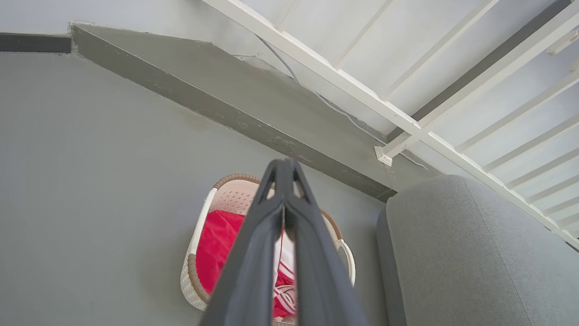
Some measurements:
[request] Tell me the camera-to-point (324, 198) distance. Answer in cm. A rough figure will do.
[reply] I'd say 76 cm.
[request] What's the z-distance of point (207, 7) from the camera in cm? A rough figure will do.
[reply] It's roughly 65 cm from the lens.
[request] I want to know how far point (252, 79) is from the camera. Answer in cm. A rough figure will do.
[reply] The camera is 78 cm from point (252, 79).
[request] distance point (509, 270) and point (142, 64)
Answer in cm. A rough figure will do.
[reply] 87 cm
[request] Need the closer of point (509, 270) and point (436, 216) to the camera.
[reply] The closer one is point (509, 270).
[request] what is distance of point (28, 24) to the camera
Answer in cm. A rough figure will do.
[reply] Roughly 43 cm from the viewpoint.
